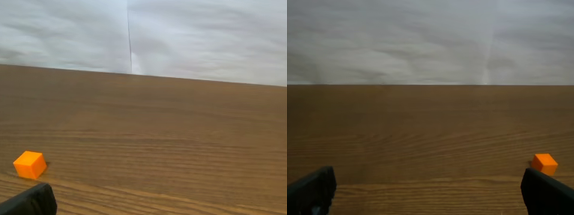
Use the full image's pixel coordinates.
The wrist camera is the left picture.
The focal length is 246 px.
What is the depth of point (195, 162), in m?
0.375
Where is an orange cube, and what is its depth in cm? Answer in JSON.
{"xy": [30, 165], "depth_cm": 32.9}
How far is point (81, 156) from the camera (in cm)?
38.4
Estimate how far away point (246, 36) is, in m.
0.564
